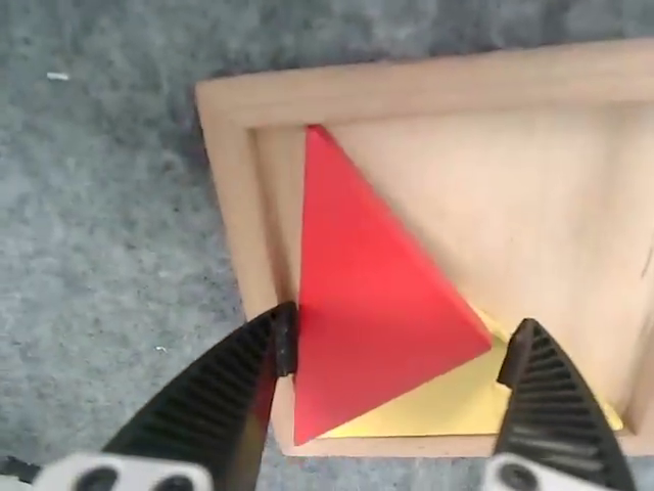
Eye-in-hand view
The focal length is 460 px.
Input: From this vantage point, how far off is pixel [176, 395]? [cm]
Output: 9.0 centimetres from the camera.
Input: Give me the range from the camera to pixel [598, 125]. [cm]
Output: Roughly 10.2 centimetres.
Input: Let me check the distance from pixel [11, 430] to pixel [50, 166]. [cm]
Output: That's roughly 11.5 centimetres.
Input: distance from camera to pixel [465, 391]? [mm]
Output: Depth: 136 millimetres.
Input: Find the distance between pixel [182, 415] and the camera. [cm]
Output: The depth is 8.6 centimetres.
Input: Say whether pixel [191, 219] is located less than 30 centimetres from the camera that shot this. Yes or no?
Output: yes
